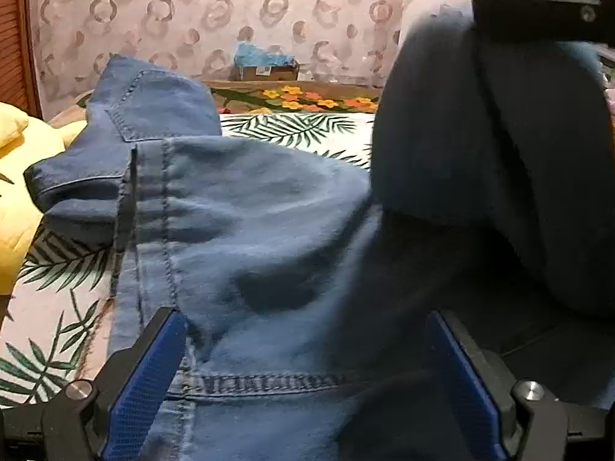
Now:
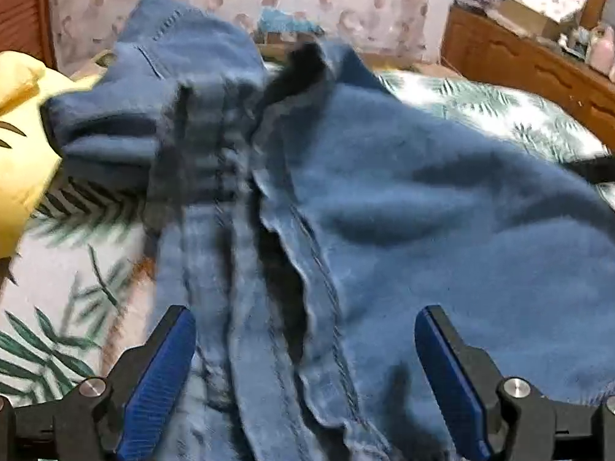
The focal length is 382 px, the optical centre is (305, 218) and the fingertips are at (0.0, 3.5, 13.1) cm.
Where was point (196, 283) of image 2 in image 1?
[148, 305]
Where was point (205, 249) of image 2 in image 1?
[155, 277]
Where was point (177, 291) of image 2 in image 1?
[133, 314]
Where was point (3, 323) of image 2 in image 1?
[4, 352]
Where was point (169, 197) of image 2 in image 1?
[127, 241]
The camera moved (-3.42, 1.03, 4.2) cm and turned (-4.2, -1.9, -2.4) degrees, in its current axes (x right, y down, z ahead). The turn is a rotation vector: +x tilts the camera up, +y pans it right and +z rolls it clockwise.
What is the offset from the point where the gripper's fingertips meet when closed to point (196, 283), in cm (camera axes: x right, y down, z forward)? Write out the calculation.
Match in image 1: (148, 305)
Lens distortion: too large to triangulate
Depth by eye ≈ 13.0 cm
Right of the camera = (x − centre x) × depth / focal length = (196 − 305) × 13.0 / 382 = -3.7 cm
Down from the camera = (y − centre y) × depth / focal length = (283 − 218) × 13.0 / 382 = 2.2 cm
Offset = (right, down, depth) − fingertips = (-3.7, 2.2, 13.0) − (0.0, 3.5, 13.1) = (-3.7, -1.3, -0.1) cm
Between the fingers? maybe
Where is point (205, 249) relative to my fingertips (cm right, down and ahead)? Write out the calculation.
Match in image 1: (155, 277)
Lens distortion: too large to triangulate
Depth by eye ≈ 13.8 cm
Right of the camera = (x − centre x) × depth / focal length = (205 − 305) × 13.8 / 382 = -3.6 cm
Down from the camera = (y − centre y) × depth / focal length = (249 − 218) × 13.8 / 382 = 1.1 cm
Offset = (right, down, depth) − fingertips = (-3.6, 1.1, 13.8) − (0.0, 3.5, 13.1) = (-3.6, -2.4, 0.7) cm
Between the fingers? no
